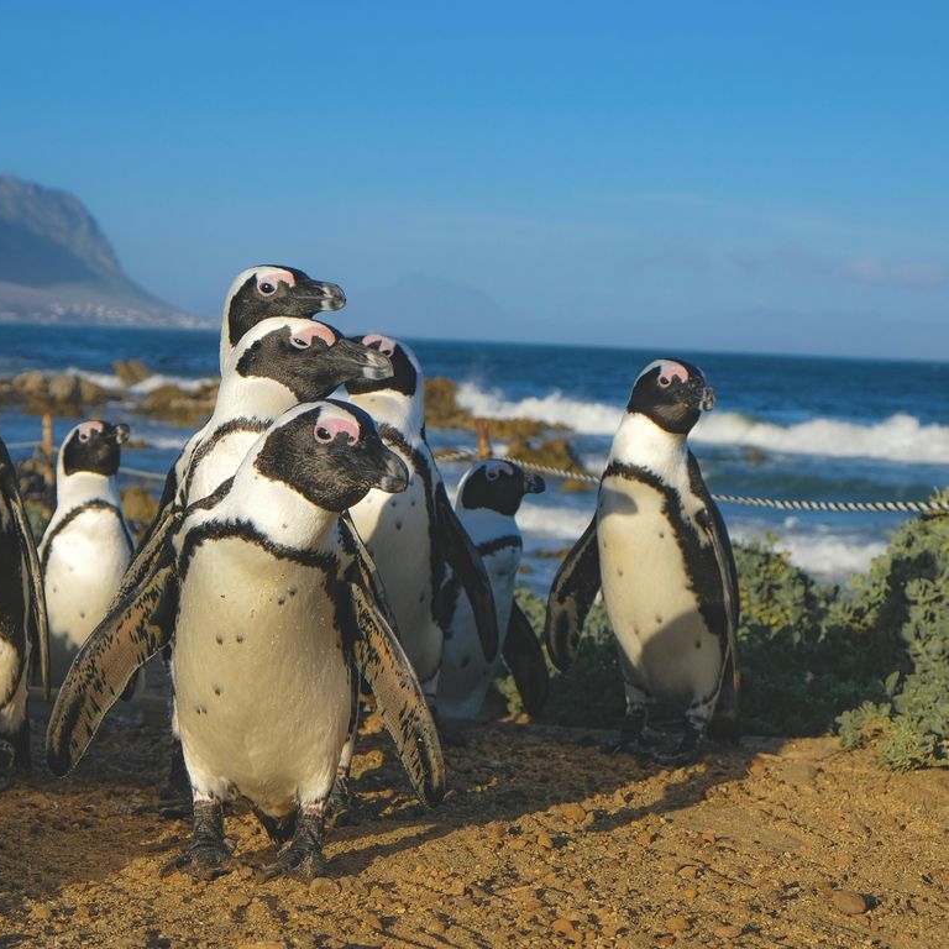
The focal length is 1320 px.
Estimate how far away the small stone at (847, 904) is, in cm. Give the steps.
Edge pixels: (830, 898), (870, 907)
Actual size ≈ 10.7 cm
Size in pixels = √((870 − 830)² + (907 − 898)²) = 41 px
Depth = focal length × actual size ÷ size in pixels = 1320 × 10.7 ÷ 41 = 344.5 cm
